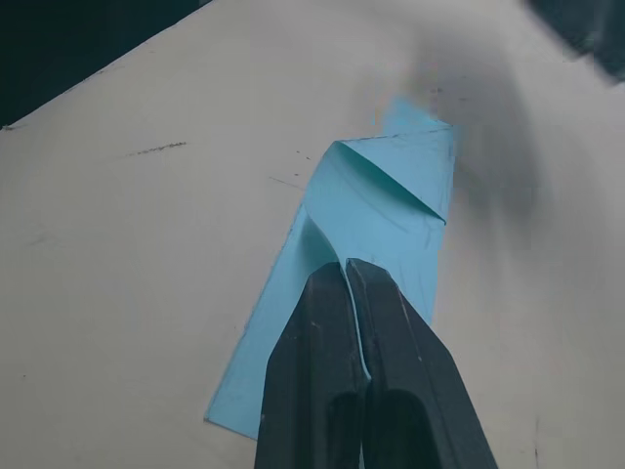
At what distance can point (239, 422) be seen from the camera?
81 mm

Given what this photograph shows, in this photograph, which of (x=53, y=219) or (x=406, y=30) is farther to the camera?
(x=406, y=30)

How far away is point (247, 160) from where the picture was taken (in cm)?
12.9

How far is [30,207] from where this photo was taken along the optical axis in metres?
0.101

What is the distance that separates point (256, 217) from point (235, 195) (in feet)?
0.033

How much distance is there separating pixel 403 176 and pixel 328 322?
87mm

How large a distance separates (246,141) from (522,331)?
4.28 inches

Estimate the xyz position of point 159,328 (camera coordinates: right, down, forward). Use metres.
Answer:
(-0.036, 0.023, 0.090)

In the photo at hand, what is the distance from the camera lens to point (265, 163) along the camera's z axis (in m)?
0.130

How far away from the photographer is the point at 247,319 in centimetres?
9.6

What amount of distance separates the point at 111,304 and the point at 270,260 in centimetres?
4.1

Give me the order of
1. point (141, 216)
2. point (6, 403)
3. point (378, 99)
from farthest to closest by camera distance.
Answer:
point (378, 99) → point (141, 216) → point (6, 403)

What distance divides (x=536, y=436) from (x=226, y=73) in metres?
0.160

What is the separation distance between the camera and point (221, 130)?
134 millimetres

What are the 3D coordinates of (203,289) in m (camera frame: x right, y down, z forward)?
(-0.028, 0.015, 0.098)

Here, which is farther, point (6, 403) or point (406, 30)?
point (406, 30)

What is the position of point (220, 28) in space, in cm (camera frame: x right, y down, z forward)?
(-4.3, -9.4, 17.5)

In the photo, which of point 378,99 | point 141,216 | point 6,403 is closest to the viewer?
point 6,403

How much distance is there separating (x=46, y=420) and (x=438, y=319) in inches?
3.77

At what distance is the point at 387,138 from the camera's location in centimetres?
15.2

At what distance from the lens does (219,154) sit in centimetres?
12.8

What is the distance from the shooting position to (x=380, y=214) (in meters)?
0.129

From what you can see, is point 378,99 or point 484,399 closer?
point 484,399
